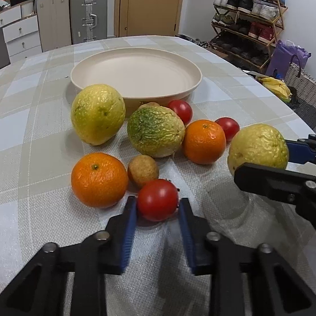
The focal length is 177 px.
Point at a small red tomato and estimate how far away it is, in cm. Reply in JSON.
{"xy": [157, 201], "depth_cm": 10.9}
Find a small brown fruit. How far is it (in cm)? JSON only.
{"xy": [143, 170], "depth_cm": 12.9}
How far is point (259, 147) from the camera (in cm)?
10.0
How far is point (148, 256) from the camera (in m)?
0.109
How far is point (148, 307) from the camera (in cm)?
8.5
